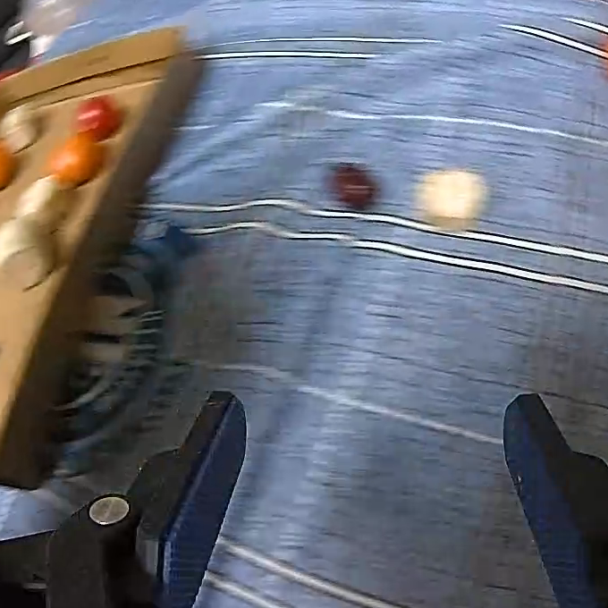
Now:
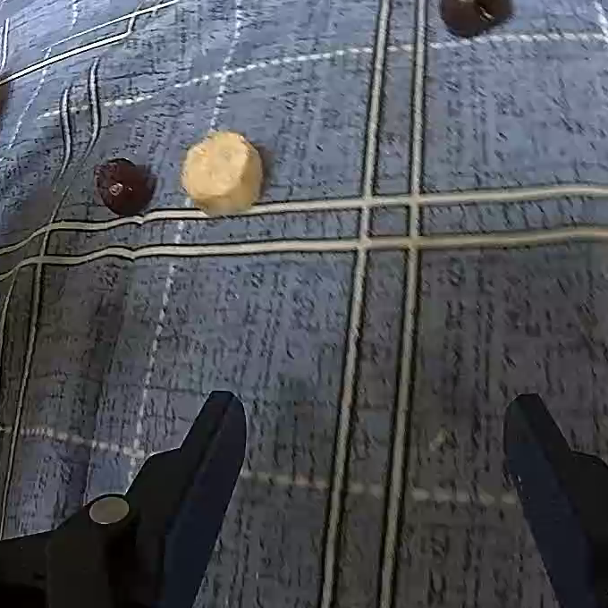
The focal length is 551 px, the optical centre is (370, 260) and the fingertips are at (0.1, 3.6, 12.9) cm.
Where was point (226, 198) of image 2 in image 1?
[450, 220]
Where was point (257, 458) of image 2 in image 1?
[455, 417]
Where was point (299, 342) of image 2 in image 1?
[499, 338]
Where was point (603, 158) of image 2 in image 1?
out of view
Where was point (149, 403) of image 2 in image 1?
[358, 363]
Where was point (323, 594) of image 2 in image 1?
[491, 524]
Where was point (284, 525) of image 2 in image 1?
[470, 469]
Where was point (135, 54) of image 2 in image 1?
[361, 79]
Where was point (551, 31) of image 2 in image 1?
out of view
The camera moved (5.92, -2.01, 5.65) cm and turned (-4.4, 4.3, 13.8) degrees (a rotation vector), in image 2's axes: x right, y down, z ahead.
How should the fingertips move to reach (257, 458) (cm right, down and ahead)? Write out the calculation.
Same point in image 1: (455, 417)
Lens distortion: too large to triangulate
Estimated depth ≈ 14.6 cm
Right of the camera ≈ -3.2 cm
Down from the camera ≈ 5.6 cm
From the fingertips = (right, down, depth) − fingertips = (-3.2, 5.6, 14.6) − (0.1, 3.6, 12.9) = (-3.3, 2.0, 1.7) cm
If I closed now, would that point be between the fingertips? no
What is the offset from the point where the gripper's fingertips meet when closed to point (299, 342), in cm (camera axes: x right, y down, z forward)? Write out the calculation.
Same point in image 1: (499, 338)
Lens distortion: small
With the camera's turn undone = (499, 338) rotated by (4.4, -4.3, -13.8) degrees = (465, 267)
Parallax in x = 465 − 299 = 166 px
Pixels from centre = 465 − 370 = 95 px
Depth = (focal length × move right − pixels from centre × move ahead) ÷ parallax = (551 × 5.92 − 95 × 5.65) ÷ 166 = (3261.92 − 536.75) ÷ 166 = 2725.17 ÷ 166 = 16.4 cm
Right of the camera = (x − centre x) × depth ÷ focal length = (299 − 370) × 16.4 ÷ 551 = -2.1 cm
Down from the camera = (y − centre y) × depth ÷ focal length = (342 − 260) × 16.4 ÷ 551 = 2.4 cm
From the fingertips = (right, down, depth) − fingertips = (-2.1, 2.4, 16.4) − (0.1, 3.6, 12.9) = (-2.2, -1.2, 3.5) cm
If I closed now, would that point be between the fingertips? no
